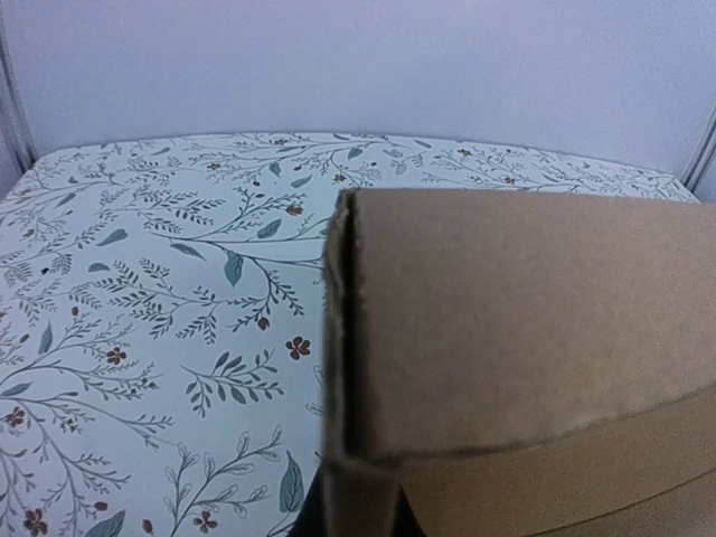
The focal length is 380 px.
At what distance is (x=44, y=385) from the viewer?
0.193m

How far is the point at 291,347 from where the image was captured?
24.4 centimetres

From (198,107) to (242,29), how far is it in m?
0.118

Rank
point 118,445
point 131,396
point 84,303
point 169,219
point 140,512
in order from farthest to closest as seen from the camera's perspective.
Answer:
point 169,219 → point 84,303 → point 131,396 → point 118,445 → point 140,512

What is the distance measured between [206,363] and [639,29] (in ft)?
2.224

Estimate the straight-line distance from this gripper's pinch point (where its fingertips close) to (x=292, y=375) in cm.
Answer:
14.3

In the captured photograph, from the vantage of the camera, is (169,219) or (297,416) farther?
(169,219)

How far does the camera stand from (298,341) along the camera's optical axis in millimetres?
247

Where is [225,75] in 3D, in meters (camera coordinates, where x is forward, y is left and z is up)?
(0.414, 0.159, 0.231)

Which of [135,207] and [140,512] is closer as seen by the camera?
[140,512]

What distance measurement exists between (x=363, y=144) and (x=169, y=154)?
242 millimetres

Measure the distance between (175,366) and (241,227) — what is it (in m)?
0.144

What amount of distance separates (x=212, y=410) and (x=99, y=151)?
1.361 feet

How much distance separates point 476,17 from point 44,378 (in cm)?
56.3

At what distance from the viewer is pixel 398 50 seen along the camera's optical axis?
0.416 metres

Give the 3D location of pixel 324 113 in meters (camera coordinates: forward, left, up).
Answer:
(0.467, 0.038, 0.193)

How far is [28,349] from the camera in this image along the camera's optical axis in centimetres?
21.0

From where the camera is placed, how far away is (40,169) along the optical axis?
39.1 centimetres

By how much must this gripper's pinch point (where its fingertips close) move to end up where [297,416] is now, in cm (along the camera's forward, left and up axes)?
(11.6, 3.4, -3.7)

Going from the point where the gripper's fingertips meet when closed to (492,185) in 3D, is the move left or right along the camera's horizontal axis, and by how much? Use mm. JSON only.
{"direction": "right", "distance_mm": 161}

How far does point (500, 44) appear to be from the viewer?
1.353 feet

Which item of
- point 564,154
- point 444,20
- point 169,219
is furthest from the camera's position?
point 564,154

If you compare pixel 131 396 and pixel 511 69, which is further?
pixel 511 69

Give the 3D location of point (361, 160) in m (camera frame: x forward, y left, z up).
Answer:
(0.431, -0.009, 0.118)

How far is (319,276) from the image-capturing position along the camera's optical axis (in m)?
0.292

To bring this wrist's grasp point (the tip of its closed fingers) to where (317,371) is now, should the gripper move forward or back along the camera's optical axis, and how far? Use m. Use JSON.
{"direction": "forward", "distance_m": 0.139}

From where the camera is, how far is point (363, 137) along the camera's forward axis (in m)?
0.479
